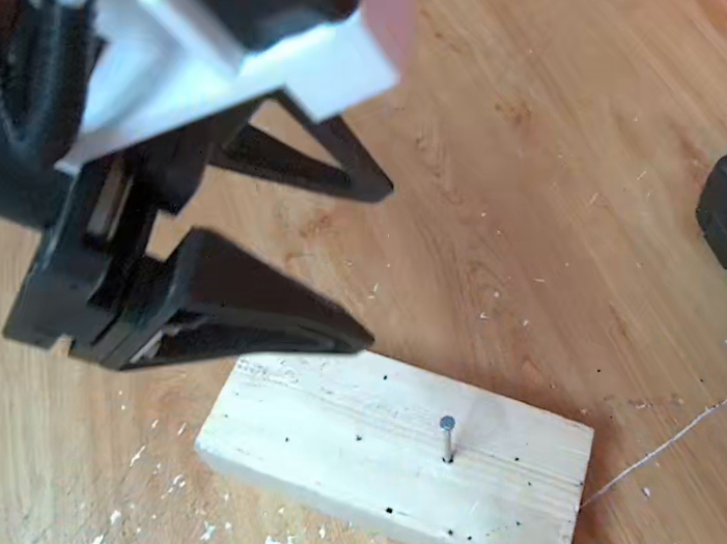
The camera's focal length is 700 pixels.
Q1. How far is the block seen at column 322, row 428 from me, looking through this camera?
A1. Approximately 38.2 cm.

